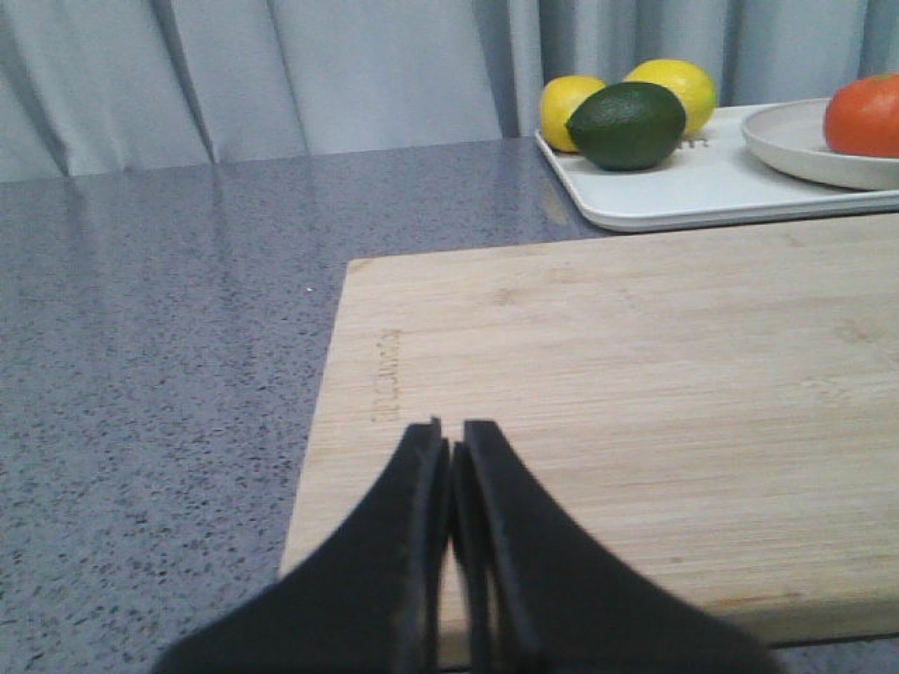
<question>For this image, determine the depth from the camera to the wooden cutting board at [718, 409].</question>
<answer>231 mm</answer>
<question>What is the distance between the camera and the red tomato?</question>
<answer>455 mm</answer>
